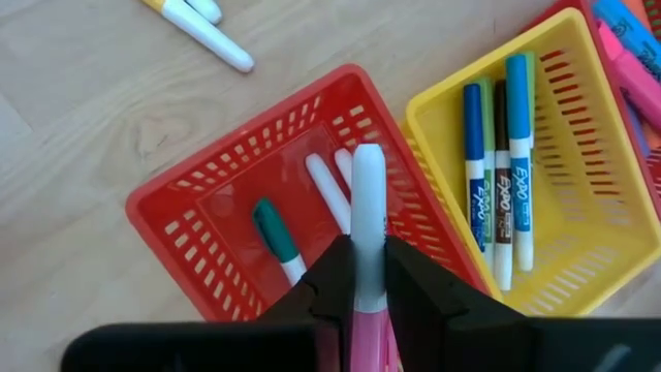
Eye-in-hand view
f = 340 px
For the green-capped marker at [276, 227] versus the pink-and-white marker at [369, 196], closer to the camera is the pink-and-white marker.
Relative to the camera, pixel [423, 45] sits at a depth of 22 centimetres.
Between pixel [541, 186] and pixel [46, 88], the one more in the foreground is pixel [46, 88].
In this image, the depth of pixel [392, 44] is roughly 22 centimetres.
The distance of the pink-and-white marker at [369, 196] from the green-capped marker at [276, 227] is about 10 centimetres.
Comparing pixel [401, 281] with pixel [288, 310], the object at greater depth is pixel [401, 281].
